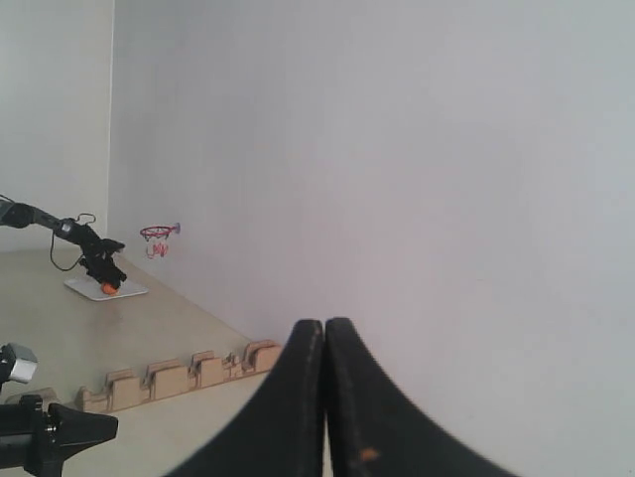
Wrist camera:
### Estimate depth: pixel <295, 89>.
45.0in

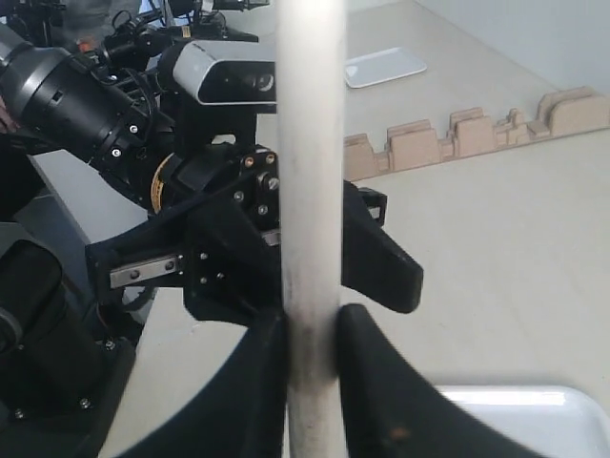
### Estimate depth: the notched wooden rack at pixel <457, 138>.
29.7in

